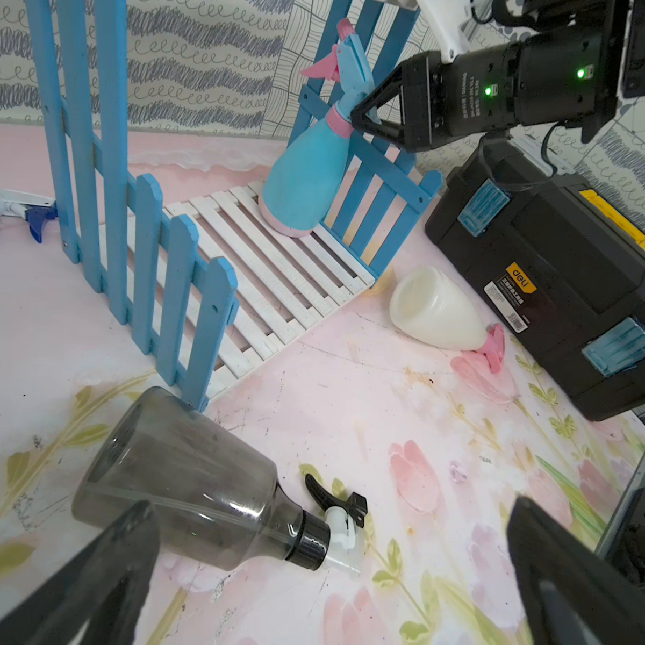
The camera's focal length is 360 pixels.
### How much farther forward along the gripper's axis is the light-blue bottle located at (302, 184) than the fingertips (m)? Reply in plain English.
Counting only the direction the gripper points, the light-blue bottle located at (302, 184) is ahead of the jaw tips by 0.373 m.

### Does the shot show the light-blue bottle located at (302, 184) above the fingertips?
Yes.

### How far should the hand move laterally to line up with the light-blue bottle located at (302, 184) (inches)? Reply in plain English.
The lateral move that lines the hand up with the light-blue bottle located at (302, 184) is 1.4 in left.

